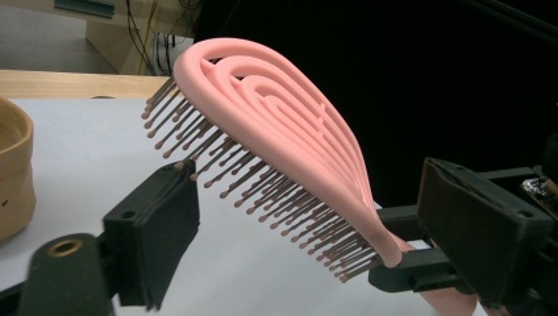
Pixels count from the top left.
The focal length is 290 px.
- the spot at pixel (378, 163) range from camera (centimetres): 116.2
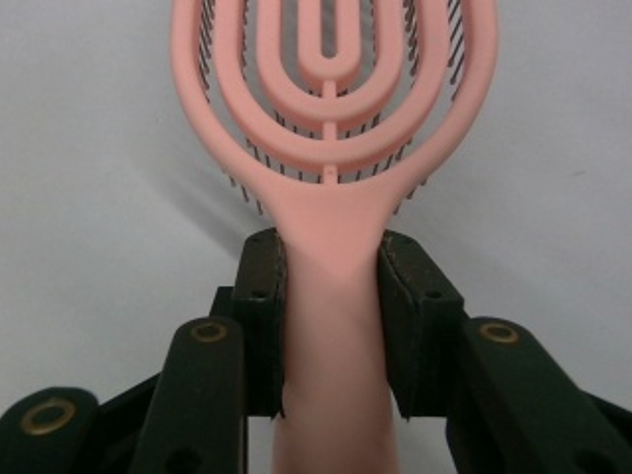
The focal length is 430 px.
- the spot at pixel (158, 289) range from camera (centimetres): 12.6
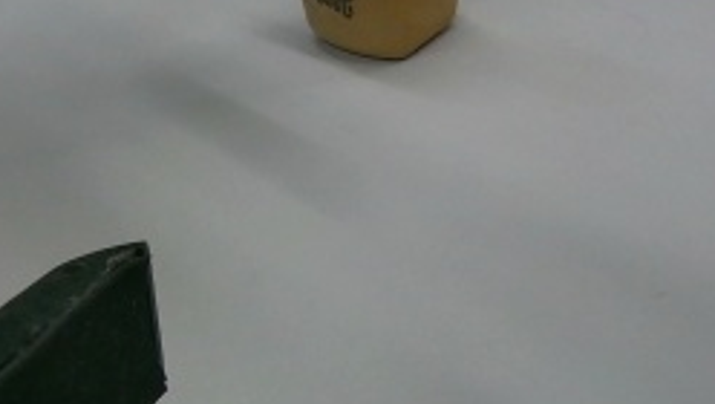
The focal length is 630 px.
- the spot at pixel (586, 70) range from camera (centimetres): 28.9
